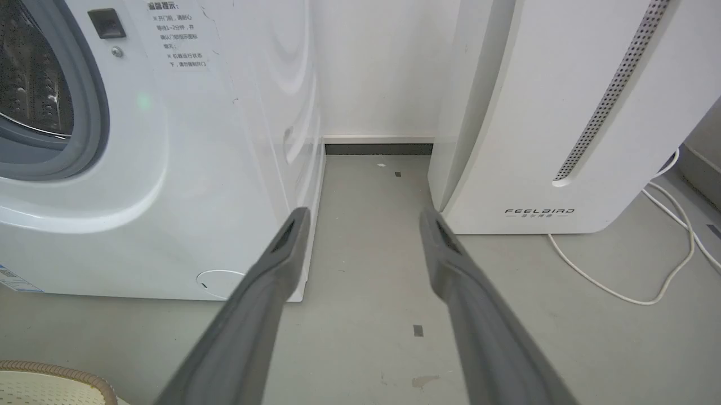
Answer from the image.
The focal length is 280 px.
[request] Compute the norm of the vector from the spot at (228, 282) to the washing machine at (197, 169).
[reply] 24.4 centimetres
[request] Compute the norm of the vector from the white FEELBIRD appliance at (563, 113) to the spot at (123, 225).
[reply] 63.7 centimetres
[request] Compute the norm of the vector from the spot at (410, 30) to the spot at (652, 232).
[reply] 76.7 centimetres
